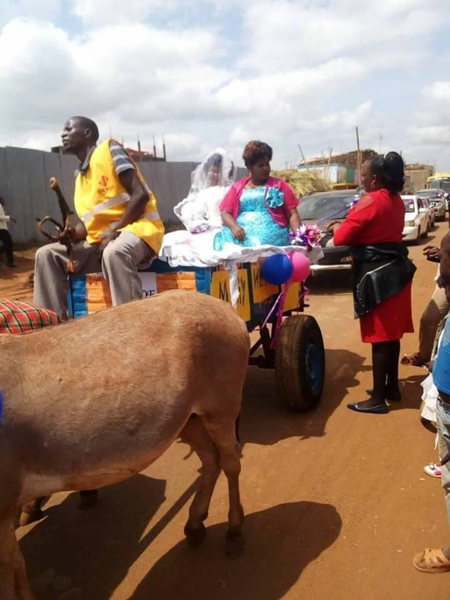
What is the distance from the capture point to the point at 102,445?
2.22 metres

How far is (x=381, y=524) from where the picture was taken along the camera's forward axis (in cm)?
314

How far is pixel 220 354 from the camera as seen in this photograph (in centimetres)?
276

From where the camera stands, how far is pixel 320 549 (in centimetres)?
297

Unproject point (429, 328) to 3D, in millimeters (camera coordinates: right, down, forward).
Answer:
(1922, 268, 4770)

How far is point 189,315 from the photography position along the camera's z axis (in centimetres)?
266

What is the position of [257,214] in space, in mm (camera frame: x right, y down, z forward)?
(327, -857, 5051)

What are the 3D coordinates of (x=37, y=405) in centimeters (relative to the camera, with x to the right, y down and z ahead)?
(-79, 45, 214)

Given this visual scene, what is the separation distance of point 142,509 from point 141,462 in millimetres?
1288

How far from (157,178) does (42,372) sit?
1960cm

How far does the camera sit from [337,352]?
21.5 feet

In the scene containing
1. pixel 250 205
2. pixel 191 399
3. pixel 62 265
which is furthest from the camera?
pixel 250 205

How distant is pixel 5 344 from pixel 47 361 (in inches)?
7.9

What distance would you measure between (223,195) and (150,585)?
4090 mm

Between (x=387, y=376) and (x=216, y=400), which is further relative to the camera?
(x=387, y=376)

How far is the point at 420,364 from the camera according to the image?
195 inches

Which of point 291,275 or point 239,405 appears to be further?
point 291,275

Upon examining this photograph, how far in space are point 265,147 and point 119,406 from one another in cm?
363

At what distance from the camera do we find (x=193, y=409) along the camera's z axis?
265 cm

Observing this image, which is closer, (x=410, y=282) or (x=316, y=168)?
(x=410, y=282)

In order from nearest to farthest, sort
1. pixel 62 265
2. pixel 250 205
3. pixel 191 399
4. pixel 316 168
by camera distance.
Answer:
1. pixel 191 399
2. pixel 62 265
3. pixel 250 205
4. pixel 316 168

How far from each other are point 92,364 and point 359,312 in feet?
9.68

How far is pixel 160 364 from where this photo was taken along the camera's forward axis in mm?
2430
